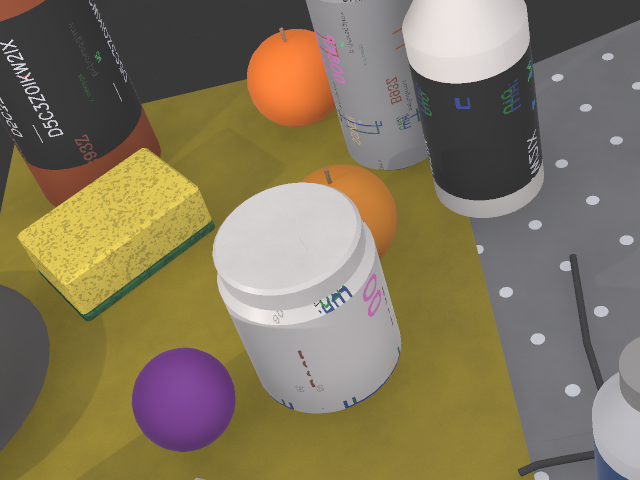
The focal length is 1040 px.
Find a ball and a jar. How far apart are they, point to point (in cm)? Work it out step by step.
Ball: pixel (183, 399), depth ~ 51.8 cm
Jar: pixel (308, 296), depth ~ 48.4 cm
Offset across the image ~ 8.2 cm
Depth offset = 51.8 - 48.4 = 3.4 cm
Straight-line distance = sqrt(offset across the image**2 + depth offset**2) = sqrt(8.2**2 + 3.4**2) = 8.9 cm
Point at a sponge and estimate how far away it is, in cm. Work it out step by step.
Pixel: (117, 232)
Edges: (48, 282), (187, 179)
Size in pixels = sqrt((187 - 48)**2 + (282 - 179)**2) = 173 px
Actual size ~ 10.7 cm
Distance = focal length * actual size / size in pixels = 1040 * 10.7 / 173 = 64.3 cm
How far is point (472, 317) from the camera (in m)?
0.573
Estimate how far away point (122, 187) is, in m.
0.659
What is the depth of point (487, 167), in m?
0.591
